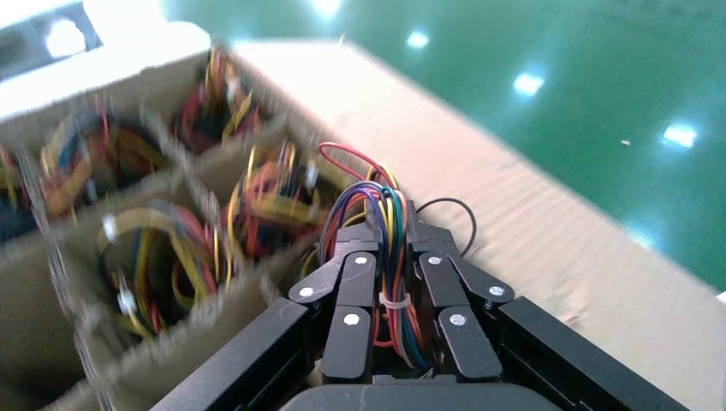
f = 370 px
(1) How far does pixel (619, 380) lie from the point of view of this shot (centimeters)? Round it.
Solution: 7 centimeters
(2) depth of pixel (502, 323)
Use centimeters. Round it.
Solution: 10 centimeters
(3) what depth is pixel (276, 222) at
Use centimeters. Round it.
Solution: 20 centimeters
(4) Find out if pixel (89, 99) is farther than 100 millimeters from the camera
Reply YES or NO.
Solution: YES
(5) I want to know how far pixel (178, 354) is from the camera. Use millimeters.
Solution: 171 millimeters
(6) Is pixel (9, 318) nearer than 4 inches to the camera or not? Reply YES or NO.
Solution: NO
